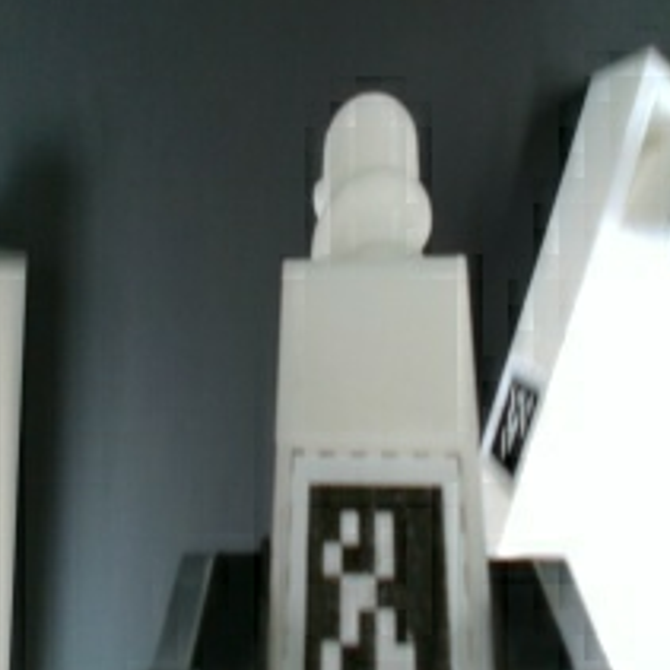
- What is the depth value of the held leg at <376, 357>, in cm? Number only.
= 7.5
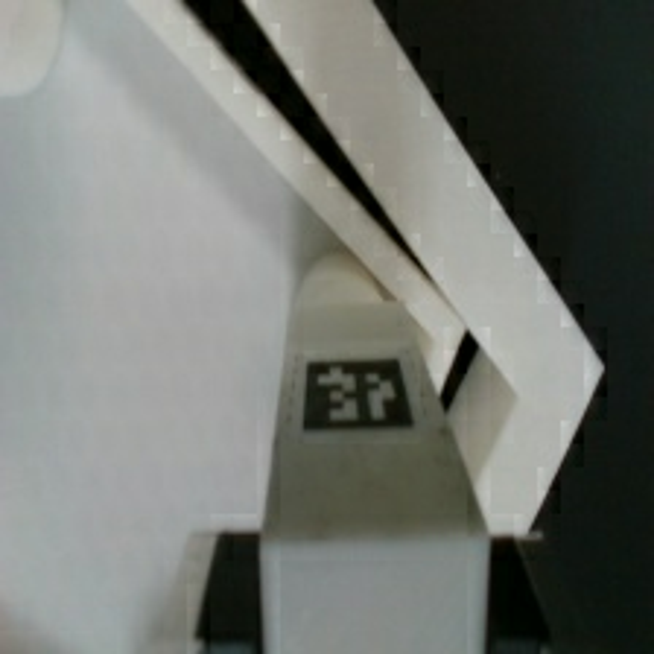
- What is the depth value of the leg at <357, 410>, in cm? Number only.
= 8.0
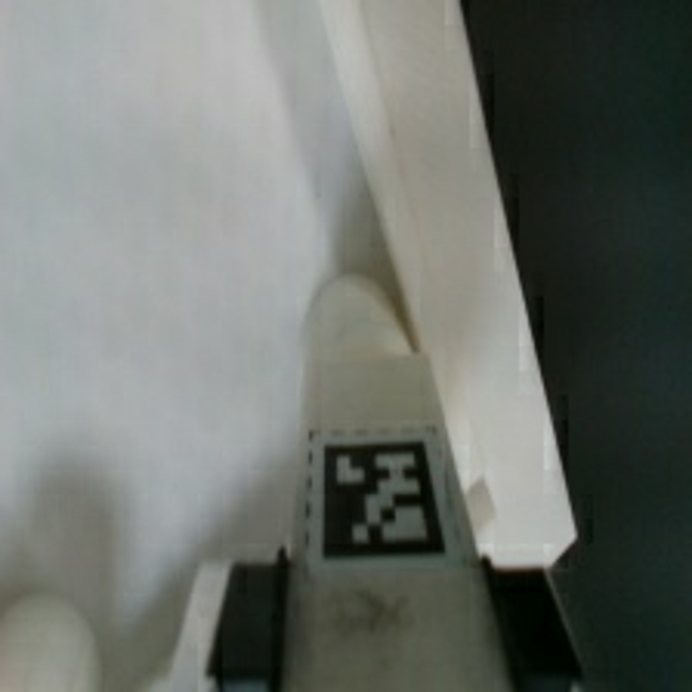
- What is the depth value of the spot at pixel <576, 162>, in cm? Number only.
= 15.5
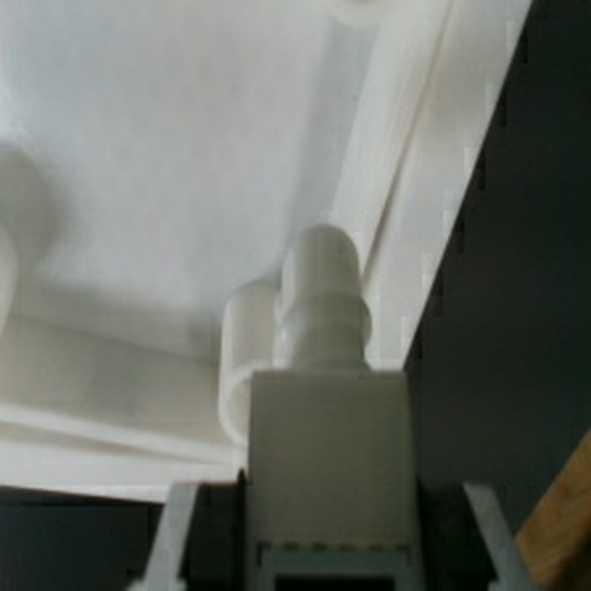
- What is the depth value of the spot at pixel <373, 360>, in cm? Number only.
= 16.2
